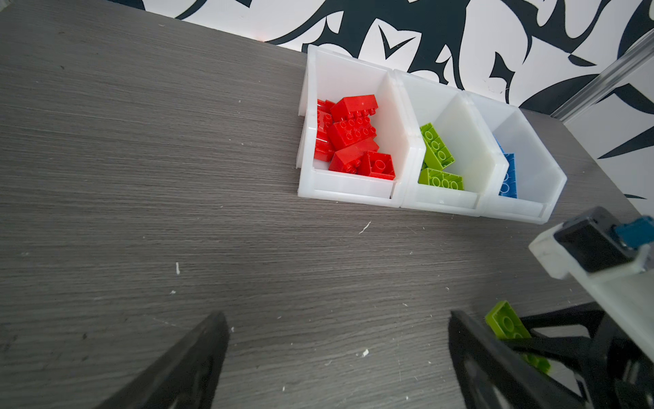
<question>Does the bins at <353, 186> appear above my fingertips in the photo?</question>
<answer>Yep.</answer>
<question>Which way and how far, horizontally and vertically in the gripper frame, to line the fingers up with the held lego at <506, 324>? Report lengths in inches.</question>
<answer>7.1 inches to the right; 5.2 inches down.</answer>
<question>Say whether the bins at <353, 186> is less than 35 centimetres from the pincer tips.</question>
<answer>Yep.</answer>
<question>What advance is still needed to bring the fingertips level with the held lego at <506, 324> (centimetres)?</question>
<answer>9.2 centimetres.</answer>
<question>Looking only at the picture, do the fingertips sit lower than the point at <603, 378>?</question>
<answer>Nope.</answer>
